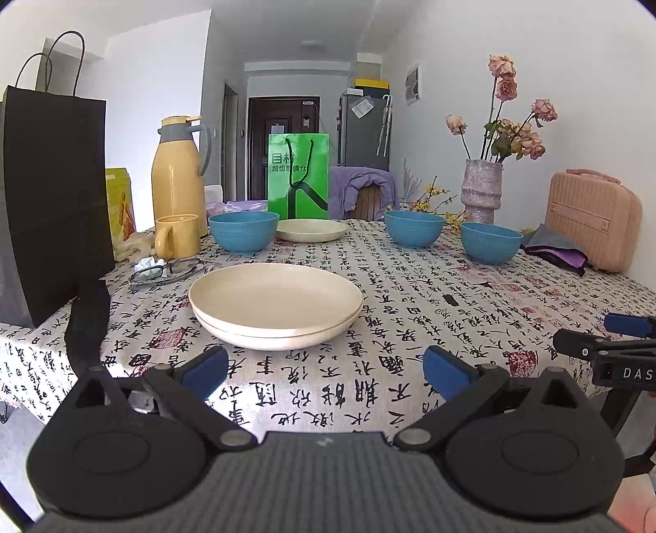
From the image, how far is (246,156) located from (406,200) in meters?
3.158

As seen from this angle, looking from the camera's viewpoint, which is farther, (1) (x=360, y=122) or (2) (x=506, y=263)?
(1) (x=360, y=122)

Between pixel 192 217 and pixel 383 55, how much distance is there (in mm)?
3897

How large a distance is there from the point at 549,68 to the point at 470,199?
0.711 metres

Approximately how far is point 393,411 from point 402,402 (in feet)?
0.038

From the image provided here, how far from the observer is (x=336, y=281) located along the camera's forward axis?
1.304 ft

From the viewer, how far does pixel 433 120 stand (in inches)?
78.25

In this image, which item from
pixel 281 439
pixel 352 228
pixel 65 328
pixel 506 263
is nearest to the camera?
pixel 281 439

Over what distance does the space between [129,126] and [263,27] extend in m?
1.915

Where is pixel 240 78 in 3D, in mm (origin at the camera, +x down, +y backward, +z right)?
(-2977, -3873, -1309)

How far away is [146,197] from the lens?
8.919 ft

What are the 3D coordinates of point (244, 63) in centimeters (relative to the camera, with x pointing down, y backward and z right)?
(-331.6, -389.0, -130.0)

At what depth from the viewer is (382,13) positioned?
2.163 m

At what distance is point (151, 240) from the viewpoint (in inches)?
23.85

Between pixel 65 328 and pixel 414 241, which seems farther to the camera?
pixel 414 241

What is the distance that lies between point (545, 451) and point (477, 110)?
181.9 cm

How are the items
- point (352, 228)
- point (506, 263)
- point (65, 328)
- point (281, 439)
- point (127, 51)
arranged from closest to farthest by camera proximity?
point (281, 439) < point (65, 328) < point (506, 263) < point (352, 228) < point (127, 51)

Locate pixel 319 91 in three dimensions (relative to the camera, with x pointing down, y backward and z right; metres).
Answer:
(-3.008, -4.434, -0.114)

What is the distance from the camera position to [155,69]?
227.7 centimetres

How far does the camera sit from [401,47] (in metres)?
2.462

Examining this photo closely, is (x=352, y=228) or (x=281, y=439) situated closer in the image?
(x=281, y=439)

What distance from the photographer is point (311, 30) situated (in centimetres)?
284.7

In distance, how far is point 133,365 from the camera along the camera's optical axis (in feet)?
0.796
